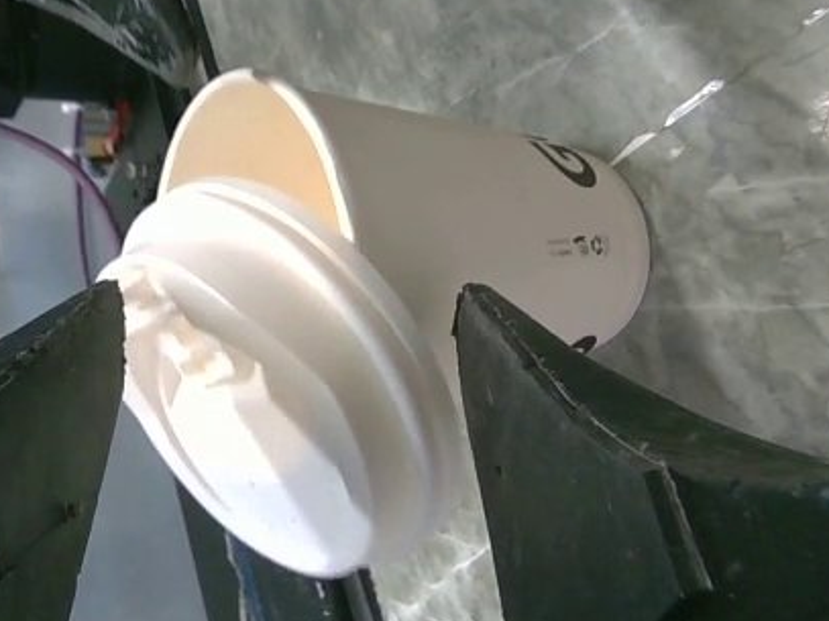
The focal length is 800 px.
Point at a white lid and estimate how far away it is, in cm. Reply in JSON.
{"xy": [288, 387], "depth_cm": 13.7}
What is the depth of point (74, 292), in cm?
60.7
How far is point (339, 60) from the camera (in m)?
0.331
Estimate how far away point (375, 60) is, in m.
0.312
